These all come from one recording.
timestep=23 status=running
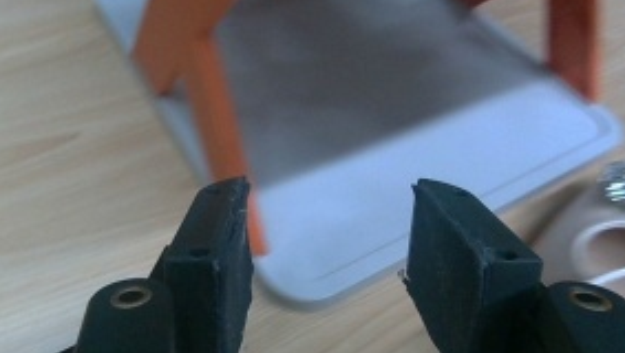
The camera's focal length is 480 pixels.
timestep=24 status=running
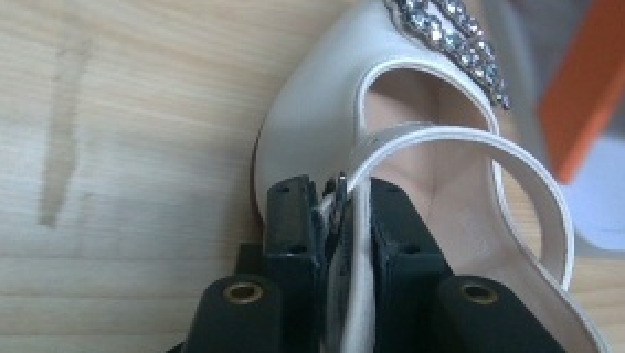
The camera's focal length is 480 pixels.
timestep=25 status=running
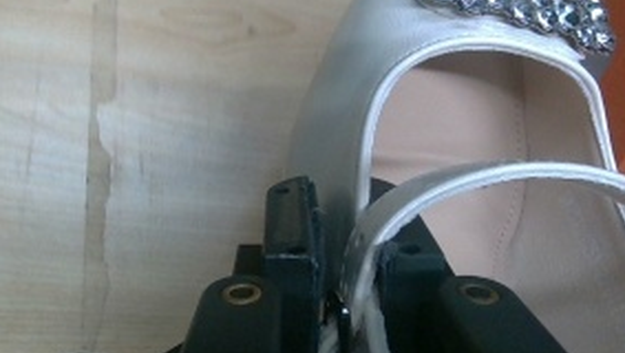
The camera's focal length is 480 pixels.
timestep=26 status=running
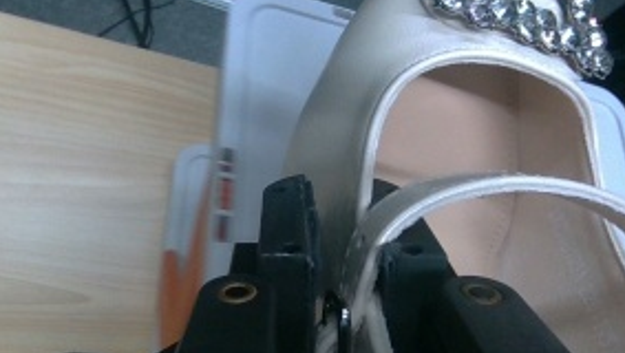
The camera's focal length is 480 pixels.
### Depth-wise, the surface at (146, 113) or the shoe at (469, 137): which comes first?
shoe at (469, 137)

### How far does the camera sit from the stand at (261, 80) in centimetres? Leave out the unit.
19.6

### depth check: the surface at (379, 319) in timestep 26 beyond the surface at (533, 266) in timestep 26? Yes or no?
No

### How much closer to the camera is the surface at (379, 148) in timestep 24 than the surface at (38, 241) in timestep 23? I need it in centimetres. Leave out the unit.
10.1

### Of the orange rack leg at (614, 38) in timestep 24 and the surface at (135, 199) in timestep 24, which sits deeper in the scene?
orange rack leg at (614, 38) in timestep 24

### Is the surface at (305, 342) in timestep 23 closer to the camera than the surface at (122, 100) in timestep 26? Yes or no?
Yes

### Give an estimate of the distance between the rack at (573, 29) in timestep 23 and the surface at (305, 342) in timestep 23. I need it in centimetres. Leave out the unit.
24.9

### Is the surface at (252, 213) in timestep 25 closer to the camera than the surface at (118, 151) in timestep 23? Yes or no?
Yes

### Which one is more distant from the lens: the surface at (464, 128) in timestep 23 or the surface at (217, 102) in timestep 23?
surface at (464, 128) in timestep 23

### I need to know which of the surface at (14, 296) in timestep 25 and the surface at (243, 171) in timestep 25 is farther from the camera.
surface at (243, 171) in timestep 25

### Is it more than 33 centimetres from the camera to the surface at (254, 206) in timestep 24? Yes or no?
No

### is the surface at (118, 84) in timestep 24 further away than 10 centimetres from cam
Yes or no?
Yes

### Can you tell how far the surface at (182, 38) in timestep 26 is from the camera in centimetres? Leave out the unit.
112.5

